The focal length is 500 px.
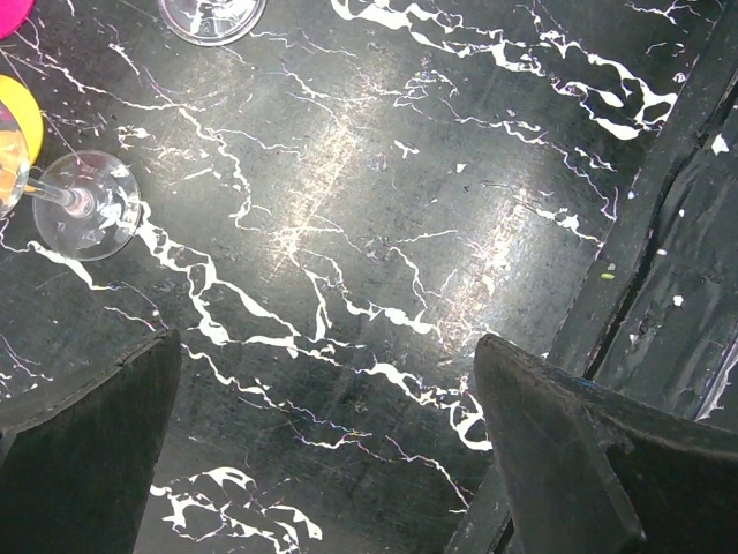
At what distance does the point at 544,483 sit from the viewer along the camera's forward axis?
103mm

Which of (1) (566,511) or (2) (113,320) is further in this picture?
(2) (113,320)

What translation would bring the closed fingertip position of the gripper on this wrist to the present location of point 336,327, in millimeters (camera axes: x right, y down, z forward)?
(-7, 11, 153)

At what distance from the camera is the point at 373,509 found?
299 mm

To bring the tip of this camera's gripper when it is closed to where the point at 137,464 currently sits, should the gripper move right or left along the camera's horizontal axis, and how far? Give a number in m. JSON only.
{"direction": "left", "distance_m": 0.041}

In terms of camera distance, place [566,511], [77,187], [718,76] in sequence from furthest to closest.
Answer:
[718,76] > [77,187] > [566,511]

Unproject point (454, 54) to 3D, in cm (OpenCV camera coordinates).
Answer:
(5.2, -13.6, 30.9)

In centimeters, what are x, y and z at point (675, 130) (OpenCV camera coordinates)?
(18.5, -8.8, 31.4)

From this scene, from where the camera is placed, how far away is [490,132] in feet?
1.011

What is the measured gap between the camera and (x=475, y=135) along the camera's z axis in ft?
1.010

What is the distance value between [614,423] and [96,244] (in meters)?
0.302

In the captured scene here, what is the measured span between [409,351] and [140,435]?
204 millimetres

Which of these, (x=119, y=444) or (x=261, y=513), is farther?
(x=261, y=513)

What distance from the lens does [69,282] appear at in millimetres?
296

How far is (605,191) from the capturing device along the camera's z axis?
310 mm

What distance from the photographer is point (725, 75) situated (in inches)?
12.45

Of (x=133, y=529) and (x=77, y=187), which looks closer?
(x=133, y=529)

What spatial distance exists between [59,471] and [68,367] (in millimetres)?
254

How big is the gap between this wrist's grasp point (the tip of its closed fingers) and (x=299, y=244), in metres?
0.161

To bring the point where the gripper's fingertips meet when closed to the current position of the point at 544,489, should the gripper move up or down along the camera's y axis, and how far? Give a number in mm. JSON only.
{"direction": "down", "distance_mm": 24}

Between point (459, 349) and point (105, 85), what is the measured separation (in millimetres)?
273

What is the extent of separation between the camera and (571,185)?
309 millimetres

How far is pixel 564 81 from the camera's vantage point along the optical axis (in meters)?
0.311

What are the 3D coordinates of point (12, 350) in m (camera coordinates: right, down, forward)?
(-0.223, 0.046, 0.293)

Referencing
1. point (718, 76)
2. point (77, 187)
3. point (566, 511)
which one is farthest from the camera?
point (718, 76)

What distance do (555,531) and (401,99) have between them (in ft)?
0.859

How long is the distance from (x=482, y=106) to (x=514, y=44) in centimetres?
4.3
